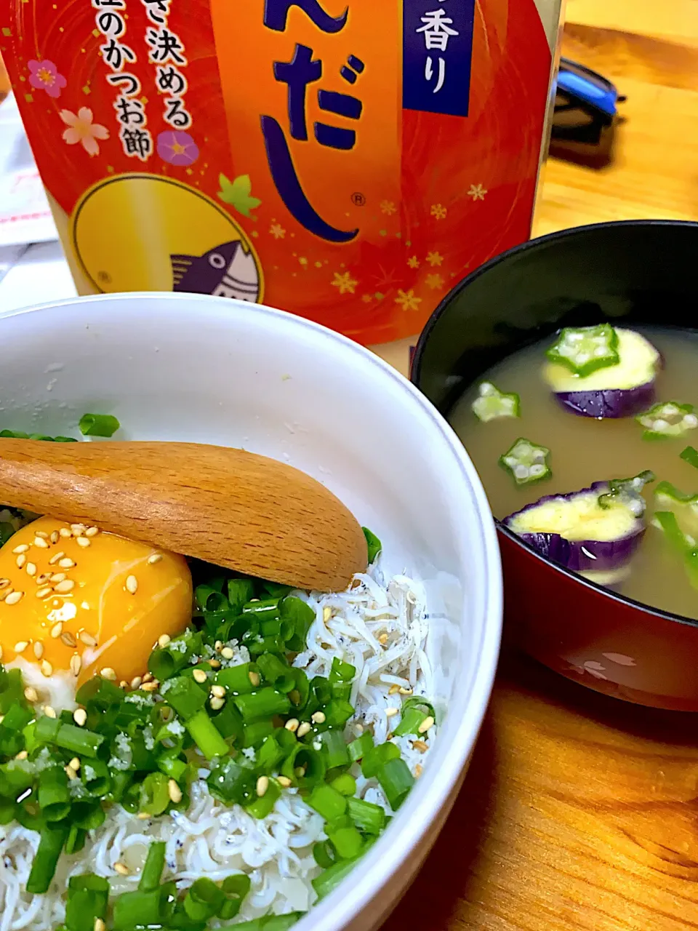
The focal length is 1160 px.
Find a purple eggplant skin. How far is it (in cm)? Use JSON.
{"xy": [580, 548], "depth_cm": 27.2}
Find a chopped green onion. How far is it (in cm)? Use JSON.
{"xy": [46, 857], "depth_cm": 23.0}
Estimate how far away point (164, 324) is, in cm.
27.6
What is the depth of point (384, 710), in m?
0.251
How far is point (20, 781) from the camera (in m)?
0.235
